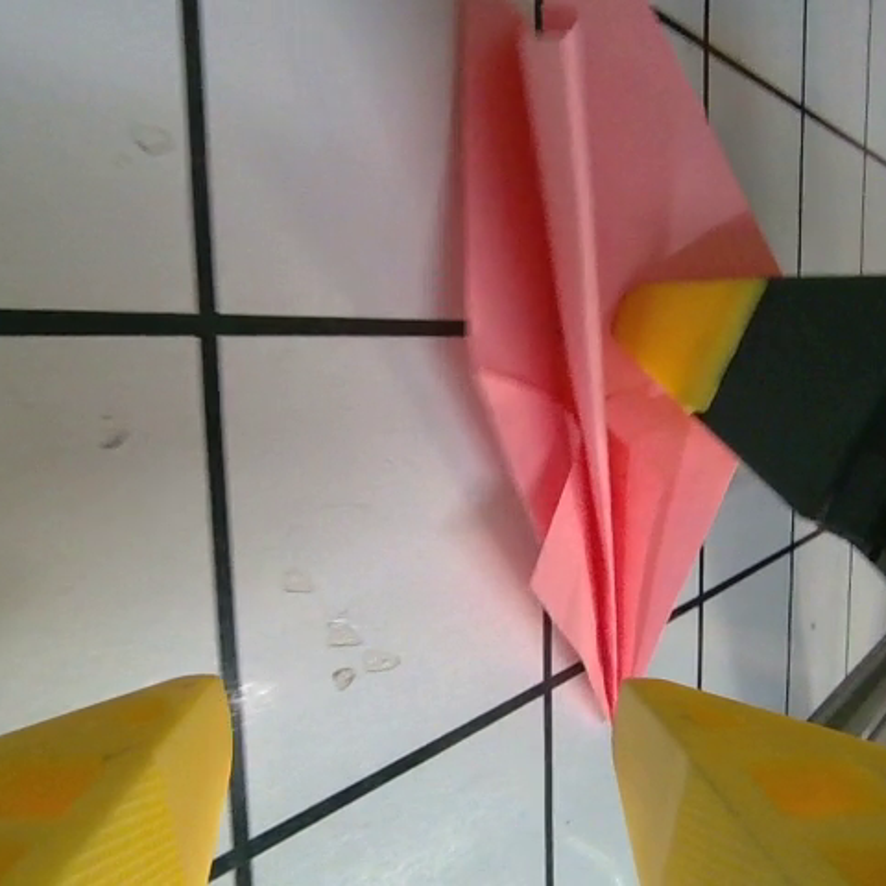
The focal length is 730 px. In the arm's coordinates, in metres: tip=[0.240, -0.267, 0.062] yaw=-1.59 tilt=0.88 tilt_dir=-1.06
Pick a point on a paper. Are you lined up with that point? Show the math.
Paper: pixel (610, 124)
Spot straight below the gripper: (204, 626)
Error right in the image ≈ 0.111 m
Error up in the image ≈ 0.113 m
Image right, in the arm's axes = (cos(yaw), sin(yaw)) = (cos(-1.59), sin(-1.59)) = (-0.019, -1.000)
Image up, in the arm's axes = (-sin(yaw), cos(yaw)) = (1.000, -0.019)
Move = error right × image right + error up × image up = 0.111 × (-0.019, -1.000) + 0.113 × (1.000, -0.019) = (0.111, -0.113) m
Goal = tip + move = (0.240, -0.267) + (0.111, -0.113) = (0.351, -0.380) m
Distance to move = √(0.111² + (-0.113)²) = 0.158 m
Lined up (within 0.02 m)? 0.158 ≥ 0.02, so no
